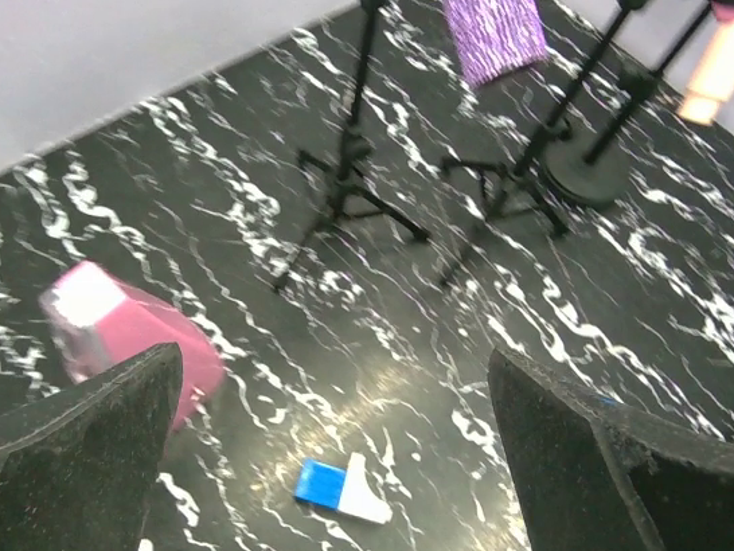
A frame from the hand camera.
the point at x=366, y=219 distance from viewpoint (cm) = 59
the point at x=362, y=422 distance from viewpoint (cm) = 49
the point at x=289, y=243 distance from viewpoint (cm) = 56
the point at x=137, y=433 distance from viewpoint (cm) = 12
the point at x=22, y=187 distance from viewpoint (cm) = 55
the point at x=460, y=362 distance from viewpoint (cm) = 53
